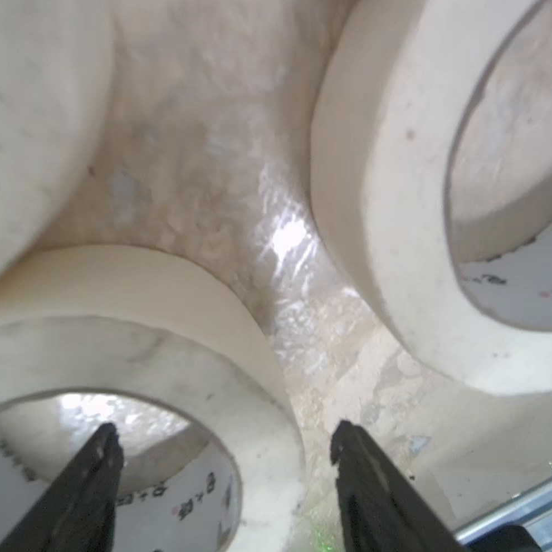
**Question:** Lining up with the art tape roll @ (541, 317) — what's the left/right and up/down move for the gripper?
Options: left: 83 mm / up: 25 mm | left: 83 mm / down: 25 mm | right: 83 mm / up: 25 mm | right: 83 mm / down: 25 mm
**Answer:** right: 83 mm / up: 25 mm

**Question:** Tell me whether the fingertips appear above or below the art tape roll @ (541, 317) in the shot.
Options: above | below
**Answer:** below

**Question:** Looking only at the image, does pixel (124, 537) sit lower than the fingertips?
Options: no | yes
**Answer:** yes

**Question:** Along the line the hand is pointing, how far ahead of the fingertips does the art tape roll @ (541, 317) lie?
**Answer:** 20 mm

